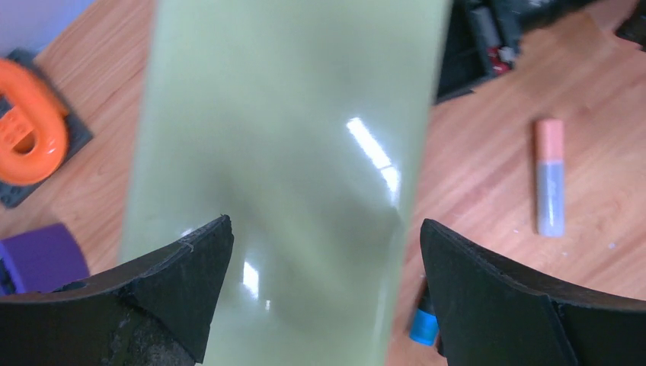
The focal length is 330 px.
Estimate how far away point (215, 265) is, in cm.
12.6
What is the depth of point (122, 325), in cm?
6.9
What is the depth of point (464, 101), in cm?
34.2
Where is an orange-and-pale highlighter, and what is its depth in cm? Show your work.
Location: (550, 169)
Edges: (549, 119), (551, 236)
Span in pixels = √((551 - 549)² + (236 - 119)²) = 117 px
Real span ≈ 11.7 cm
Depth = focal length × real span / span in pixels = 330 × 11.7 / 117 = 33.0 cm
